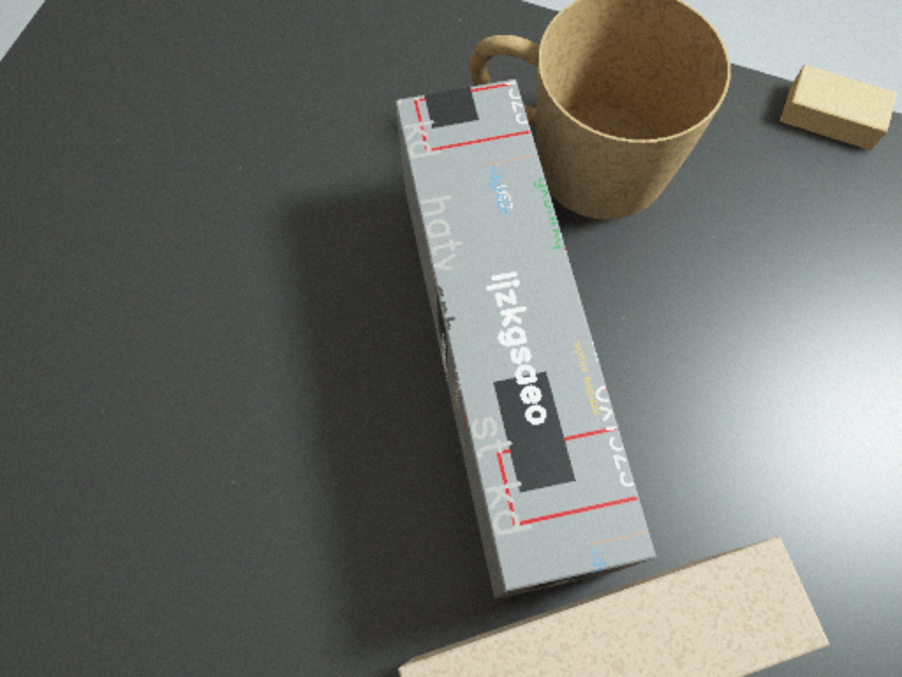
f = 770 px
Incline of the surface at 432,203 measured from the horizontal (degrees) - 0 degrees
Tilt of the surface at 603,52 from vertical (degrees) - 5 degrees
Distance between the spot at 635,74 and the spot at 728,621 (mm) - 309mm
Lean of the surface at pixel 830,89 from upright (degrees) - 90 degrees
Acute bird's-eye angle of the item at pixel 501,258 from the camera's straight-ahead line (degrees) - 11 degrees
